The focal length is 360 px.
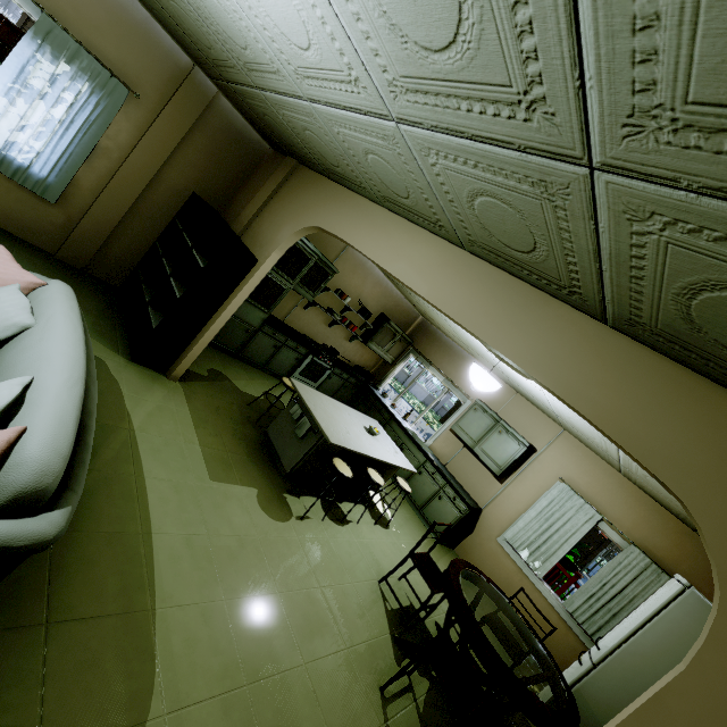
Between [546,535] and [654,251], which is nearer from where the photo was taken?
[654,251]

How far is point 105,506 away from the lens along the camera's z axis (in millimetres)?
2357

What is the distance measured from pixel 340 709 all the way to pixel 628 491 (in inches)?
197

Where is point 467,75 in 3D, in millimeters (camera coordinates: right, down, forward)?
(317, -879, 1109)

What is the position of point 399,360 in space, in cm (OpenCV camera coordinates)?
(84, -7, 852)

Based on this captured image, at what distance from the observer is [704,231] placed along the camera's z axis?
0.94m

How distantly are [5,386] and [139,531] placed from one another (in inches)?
52.0

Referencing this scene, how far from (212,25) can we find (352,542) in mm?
4779

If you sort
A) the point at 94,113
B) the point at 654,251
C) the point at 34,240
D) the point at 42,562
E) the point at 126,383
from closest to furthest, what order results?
the point at 654,251, the point at 42,562, the point at 126,383, the point at 94,113, the point at 34,240

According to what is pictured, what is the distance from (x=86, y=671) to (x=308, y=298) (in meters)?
5.34

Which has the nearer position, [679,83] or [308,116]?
[679,83]

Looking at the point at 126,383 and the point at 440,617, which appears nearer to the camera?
the point at 126,383

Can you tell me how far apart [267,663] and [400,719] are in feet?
4.00

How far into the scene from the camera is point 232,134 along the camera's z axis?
4680 millimetres

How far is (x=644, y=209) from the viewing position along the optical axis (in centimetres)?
102

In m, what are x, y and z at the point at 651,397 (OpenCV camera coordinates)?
(1.26, 0.15, 1.59)

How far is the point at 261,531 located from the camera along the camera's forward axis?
3.23m

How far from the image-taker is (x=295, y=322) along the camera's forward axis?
6.87 m

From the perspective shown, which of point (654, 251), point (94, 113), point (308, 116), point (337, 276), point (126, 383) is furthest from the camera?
point (337, 276)

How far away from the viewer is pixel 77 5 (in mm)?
3467

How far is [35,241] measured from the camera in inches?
169

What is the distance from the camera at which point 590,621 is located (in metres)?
5.00

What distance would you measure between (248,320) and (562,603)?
6.27 metres
